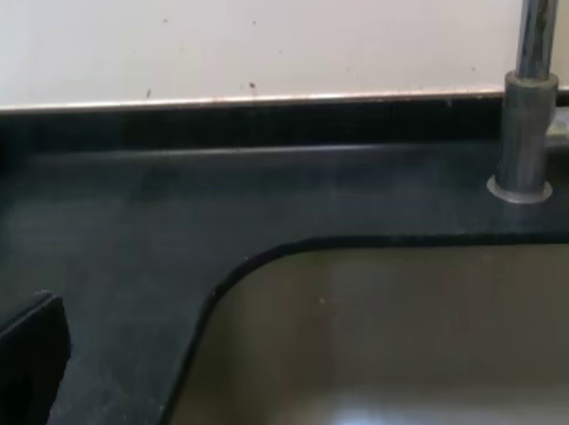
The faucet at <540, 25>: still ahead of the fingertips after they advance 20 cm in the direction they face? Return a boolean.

True

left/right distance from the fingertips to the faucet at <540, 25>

Roughly 13.7 cm to the right.

